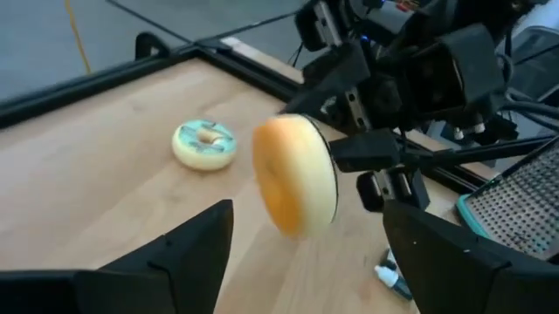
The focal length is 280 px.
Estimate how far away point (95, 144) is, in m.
0.334
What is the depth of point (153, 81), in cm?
46.4
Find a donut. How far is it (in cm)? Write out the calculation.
Pixel: (204, 143)
Endpoints: (174, 135), (233, 155)
Apparent size = sqrt((233 - 174)^2 + (155 - 135)^2) = 62 px
True size ≈ 7.6 cm
Depth = focal length * true size / apparent size = 280 * 7.6 / 62 = 34.3 cm
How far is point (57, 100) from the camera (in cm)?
35.0
